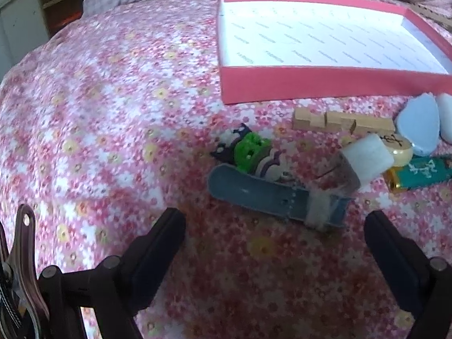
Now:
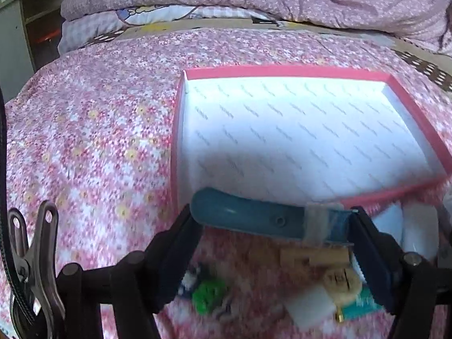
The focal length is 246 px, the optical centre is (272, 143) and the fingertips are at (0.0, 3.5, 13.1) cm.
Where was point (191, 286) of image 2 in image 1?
[233, 141]
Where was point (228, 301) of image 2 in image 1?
[276, 153]
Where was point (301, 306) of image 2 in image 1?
[358, 152]
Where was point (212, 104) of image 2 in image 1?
[248, 20]
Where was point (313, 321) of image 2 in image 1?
[374, 173]
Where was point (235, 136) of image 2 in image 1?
[271, 38]
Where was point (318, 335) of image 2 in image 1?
[375, 207]
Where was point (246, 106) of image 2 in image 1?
[279, 22]
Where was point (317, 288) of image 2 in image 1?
[372, 137]
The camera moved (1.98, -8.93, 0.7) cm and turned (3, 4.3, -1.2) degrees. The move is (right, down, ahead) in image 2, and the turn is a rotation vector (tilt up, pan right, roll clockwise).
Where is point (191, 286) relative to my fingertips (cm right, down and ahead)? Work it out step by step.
In image 1: (233, 141)
Lens distortion: too large to triangulate
Depth by eye: about 13.9 cm
Right of the camera: about -5.5 cm
Down from the camera: about 9.6 cm
Offset = (right, down, depth) - fingertips = (-5.5, 9.6, 13.9) - (0.0, 3.5, 13.1) = (-5.5, 6.1, 0.8) cm
Between the fingers? no
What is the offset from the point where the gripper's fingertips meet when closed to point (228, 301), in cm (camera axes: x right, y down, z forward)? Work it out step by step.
In image 1: (276, 153)
Lens distortion: too large to triangulate
Depth by eye: about 13.3 cm
Right of the camera: about -2.9 cm
Down from the camera: about 10.2 cm
Offset = (right, down, depth) - fingertips = (-2.9, 10.2, 13.3) - (0.0, 3.5, 13.1) = (-2.9, 6.7, 0.2) cm
Between the fingers? no
